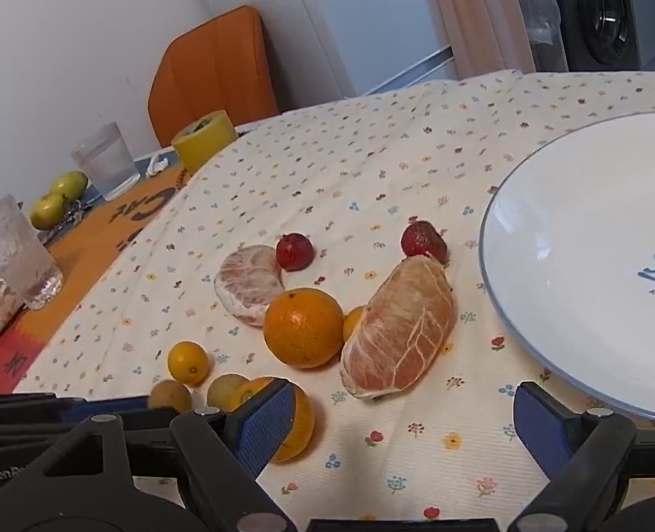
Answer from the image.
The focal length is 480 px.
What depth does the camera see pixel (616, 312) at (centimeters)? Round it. 18 cm
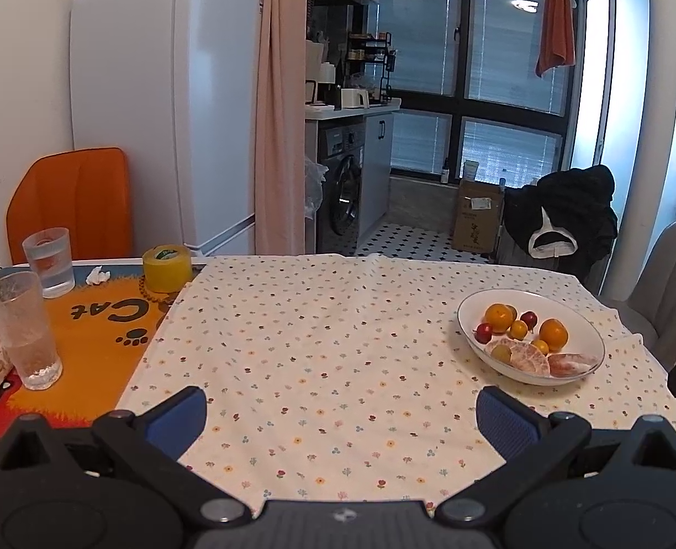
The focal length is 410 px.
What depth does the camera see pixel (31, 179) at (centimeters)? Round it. 101 cm
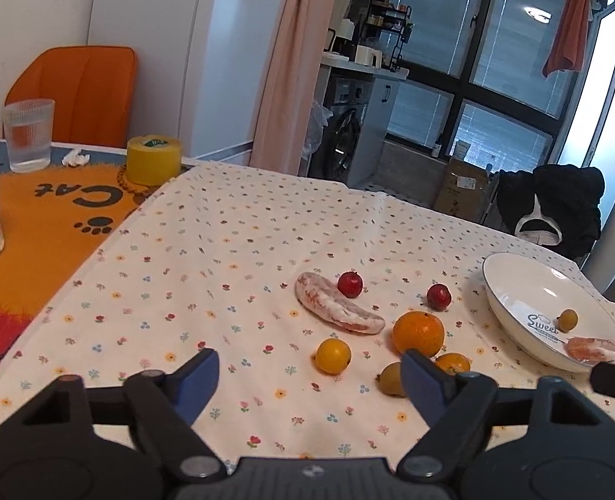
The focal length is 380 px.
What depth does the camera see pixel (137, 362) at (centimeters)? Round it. 24 cm
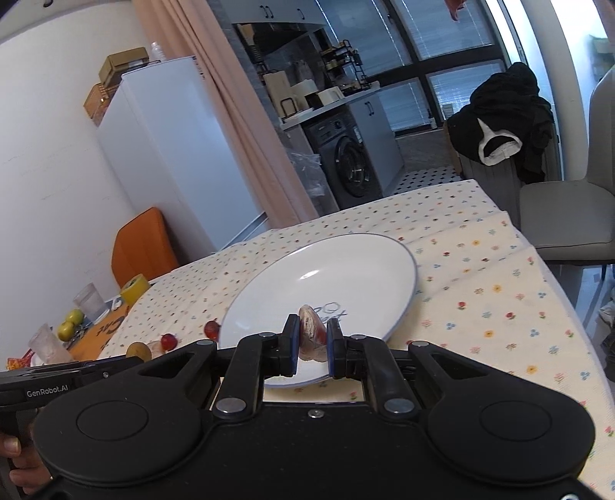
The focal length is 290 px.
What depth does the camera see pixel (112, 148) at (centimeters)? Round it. 108 cm
